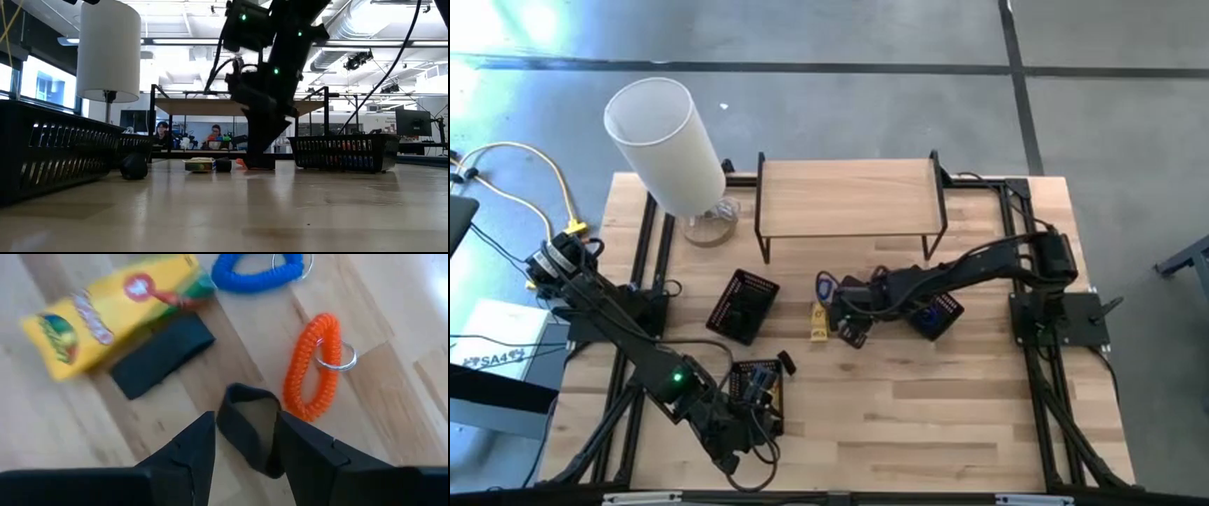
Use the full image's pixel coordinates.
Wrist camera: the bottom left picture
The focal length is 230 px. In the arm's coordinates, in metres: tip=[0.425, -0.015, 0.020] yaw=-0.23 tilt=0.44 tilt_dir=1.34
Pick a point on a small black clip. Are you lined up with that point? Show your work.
Small black clip: at (250, 428)
Going straight down, the gripper lands at: (248, 415)
Error right in the image ≈ 0.001 m
Error up in the image ≈ -0.007 m
Image right, in the arm's axes = (cos(yaw), sin(yaw)) = (cos(-0.23), sin(-0.23)) = (0.974, -0.228)
Image up, in the arm's axes = (-sin(yaw), cos(yaw)) = (0.228, 0.974)
Move = error right × image right + error up × image up = 0.001 × (0.974, -0.228) + (-0.007) × (0.228, 0.974) = (-0.001, -0.007) m
Target = tip + move = (0.425, -0.015) + (-0.001, -0.007) = (0.424, -0.022) m
Length of the move = √((-0.001)² + (-0.007)²) = 0.007 m
Lined up (within 0.02 m)? 0.007 < 0.02, so yes
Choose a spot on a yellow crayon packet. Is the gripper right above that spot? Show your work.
Yellow crayon packet: at (112, 313)
Going straight down, the gripper lands at: (248, 415)
Error right in the image ≈ -0.071 m
Error up in the image ≈ 0.051 m
Image right, in the arm's axes = (cos(yaw), sin(yaw)) = (cos(-0.23), sin(-0.23)) = (0.974, -0.228)
Image up, in the arm's axes = (-sin(yaw), cos(yaw)) = (0.228, 0.974)
Move = error right × image right + error up × image up = -0.071 × (0.974, -0.228) + 0.051 × (0.228, 0.974) = (-0.058, 0.066) m
Target = tip + move = (0.425, -0.015) + (-0.058, 0.066) = (0.367, 0.051) m
Length of the move = √((-0.058)² + 0.066²) = 0.088 m
Lined up (within 0.02 m)? 0.088 ≥ 0.02, so no
